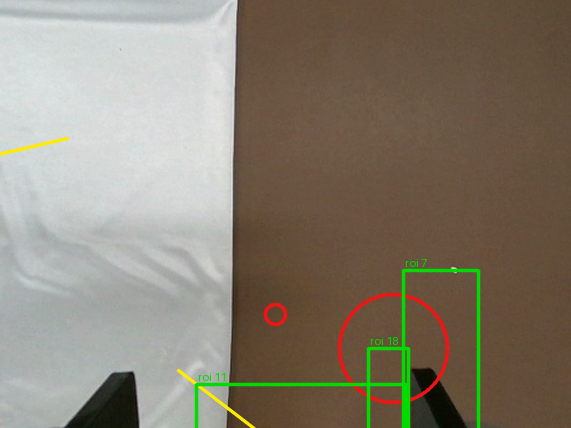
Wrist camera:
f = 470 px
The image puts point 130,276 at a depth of 638 mm.
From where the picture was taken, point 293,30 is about 602 mm away.
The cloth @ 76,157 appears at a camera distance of 623 mm.
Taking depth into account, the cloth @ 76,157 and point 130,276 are 173 mm apart.
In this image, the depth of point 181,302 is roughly 641 mm.
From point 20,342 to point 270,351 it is 343 mm.
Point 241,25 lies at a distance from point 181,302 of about 378 mm.
